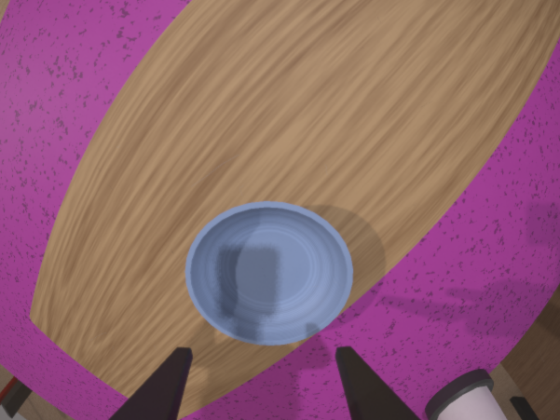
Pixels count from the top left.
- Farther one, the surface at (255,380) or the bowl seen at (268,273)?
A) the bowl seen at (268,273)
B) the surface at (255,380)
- B
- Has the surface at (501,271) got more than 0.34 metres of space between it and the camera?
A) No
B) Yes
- A
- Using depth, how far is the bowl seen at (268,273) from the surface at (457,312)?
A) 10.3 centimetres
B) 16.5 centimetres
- B
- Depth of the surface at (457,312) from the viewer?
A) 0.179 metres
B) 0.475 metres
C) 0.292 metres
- A
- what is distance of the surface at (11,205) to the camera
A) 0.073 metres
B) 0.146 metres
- B
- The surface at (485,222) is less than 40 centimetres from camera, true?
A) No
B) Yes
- B
